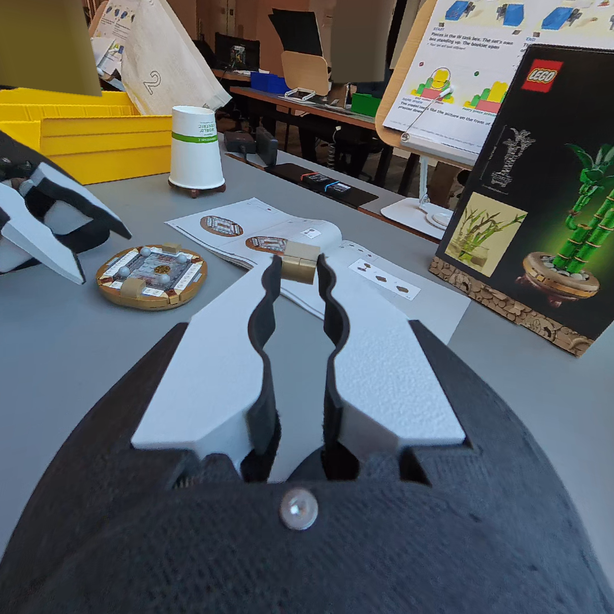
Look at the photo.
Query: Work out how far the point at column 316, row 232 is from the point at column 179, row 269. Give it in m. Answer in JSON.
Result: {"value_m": 0.203}
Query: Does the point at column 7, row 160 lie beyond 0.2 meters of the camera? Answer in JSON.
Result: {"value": true}
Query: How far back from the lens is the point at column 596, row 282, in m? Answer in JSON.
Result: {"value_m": 0.319}
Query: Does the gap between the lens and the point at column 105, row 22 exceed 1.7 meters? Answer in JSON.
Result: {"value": false}
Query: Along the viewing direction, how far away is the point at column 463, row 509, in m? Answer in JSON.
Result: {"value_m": 0.053}
